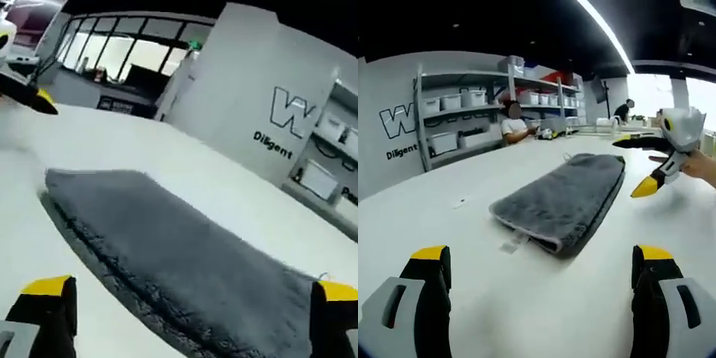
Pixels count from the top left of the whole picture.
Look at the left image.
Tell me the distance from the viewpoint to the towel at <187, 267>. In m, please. ~0.18 meters.
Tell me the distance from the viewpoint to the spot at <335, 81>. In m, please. ~1.45 meters.
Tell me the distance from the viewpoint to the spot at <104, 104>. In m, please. ~2.12 meters.
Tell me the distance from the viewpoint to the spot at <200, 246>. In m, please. ~0.22 meters.
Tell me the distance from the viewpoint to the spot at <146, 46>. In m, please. ~3.68 meters.
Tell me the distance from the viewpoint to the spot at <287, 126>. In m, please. ~2.29 meters.
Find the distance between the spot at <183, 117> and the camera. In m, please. ~2.73 meters.
